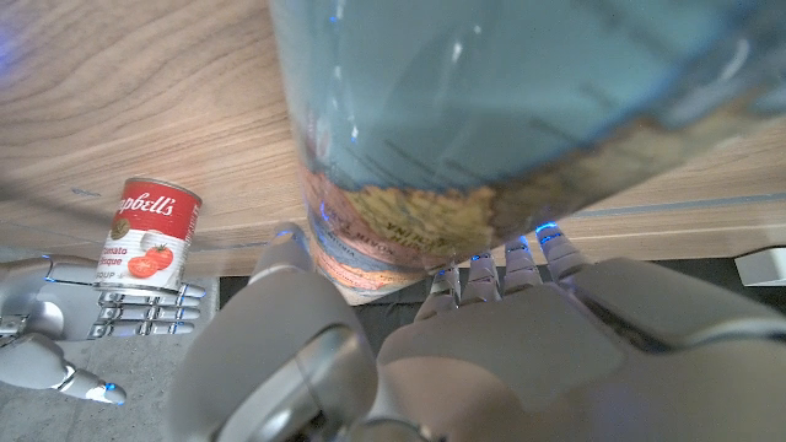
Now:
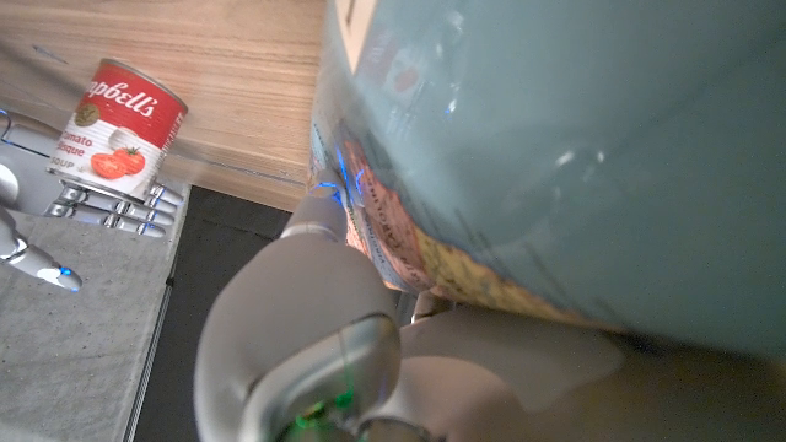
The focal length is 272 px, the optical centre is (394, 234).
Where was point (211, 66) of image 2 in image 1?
[212, 152]
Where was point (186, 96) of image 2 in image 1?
[197, 188]
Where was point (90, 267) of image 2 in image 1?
[142, 382]
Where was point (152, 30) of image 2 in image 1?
[161, 137]
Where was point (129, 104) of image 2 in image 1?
[152, 209]
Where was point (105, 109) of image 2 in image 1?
[133, 219]
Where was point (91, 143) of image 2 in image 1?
[126, 250]
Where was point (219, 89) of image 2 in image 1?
[223, 170]
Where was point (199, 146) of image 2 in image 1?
[218, 234]
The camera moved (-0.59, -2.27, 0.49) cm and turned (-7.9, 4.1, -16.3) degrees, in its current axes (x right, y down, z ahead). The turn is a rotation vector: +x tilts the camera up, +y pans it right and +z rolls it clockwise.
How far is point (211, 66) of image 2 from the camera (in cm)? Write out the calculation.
In image 1: (212, 152)
Lens distortion: small, but non-square pixels can throw off triangulation
Depth ≈ 19.6 cm
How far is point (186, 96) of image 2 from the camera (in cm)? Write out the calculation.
In image 1: (197, 188)
Lens distortion: small, but non-square pixels can throw off triangulation
Depth ≈ 25.6 cm
